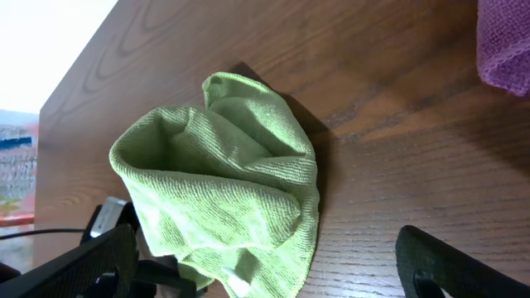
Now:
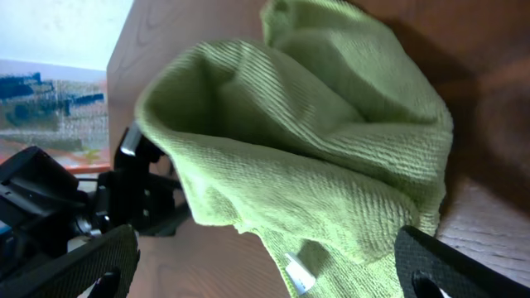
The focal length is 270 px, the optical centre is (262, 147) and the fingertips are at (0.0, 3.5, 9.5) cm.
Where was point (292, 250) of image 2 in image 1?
[230, 265]
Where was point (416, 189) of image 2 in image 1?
[298, 194]
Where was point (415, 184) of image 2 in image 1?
[297, 191]
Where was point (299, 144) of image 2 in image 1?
[227, 172]
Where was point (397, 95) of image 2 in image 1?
[287, 140]
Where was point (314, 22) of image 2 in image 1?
[238, 93]
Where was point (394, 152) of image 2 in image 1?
[284, 173]
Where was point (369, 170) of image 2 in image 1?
[271, 184]
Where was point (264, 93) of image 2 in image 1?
[205, 141]
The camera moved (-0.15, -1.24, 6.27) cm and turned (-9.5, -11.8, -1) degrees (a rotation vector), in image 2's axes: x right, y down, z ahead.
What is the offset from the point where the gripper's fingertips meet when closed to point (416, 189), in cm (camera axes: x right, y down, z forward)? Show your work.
In image 1: (298, 194)
Lens distortion: small
With the camera's turn undone = (298, 194) rotated by (9.5, 11.8, 1) degrees = (356, 151)
Parallax in x = 356 − 416 = -60 px
Pixels from centre = 356 − 262 = 94 px
Depth = (focal length × move right − pixels from centre × move ahead) / parallax = (270 × (-0.15) − 94 × 6.27) / (-60) = (-40.5 − 589.38) / (-60) = -629.88 / (-60) = 10.5 cm
Right of the camera = (x − centre x) × depth / focal length = (416 − 262) × 10.5 / 270 = 6.0 cm
Down from the camera = (y − centre y) × depth / focal length = (189 − 147) × 10.5 / 270 = 1.6 cm
Offset = (right, down, depth) − fingertips = (6.0, 1.6, 10.5) − (0.0, 3.5, 9.5) = (6.0, -1.9, 1.0) cm
Would the fingertips close on that exact spot? no
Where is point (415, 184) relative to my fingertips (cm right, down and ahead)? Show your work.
In image 1: (297, 191)
Lens distortion: small
With the camera's turn undone = (297, 191) rotated by (9.5, 11.8, 1) degrees = (355, 148)
Parallax in x = 355 − 415 = -60 px
Pixels from centre = 355 − 262 = 93 px
Depth = (focal length × move right − pixels from centre × move ahead) / parallax = (270 × (-0.15) − 93 × 6.27) / (-60) = (-40.5 − 583.11) / (-60) = -623.61 / (-60) = 10.4 cm
Right of the camera = (x − centre x) × depth / focal length = (415 − 262) × 10.4 / 270 = 5.9 cm
Down from the camera = (y − centre y) × depth / focal length = (184 − 147) × 10.4 / 270 = 1.4 cm
Offset = (right, down, depth) − fingertips = (5.9, 1.4, 10.4) − (0.0, 3.5, 9.5) = (5.9, -2.1, 0.9) cm
Would the fingertips close on that exact spot? no
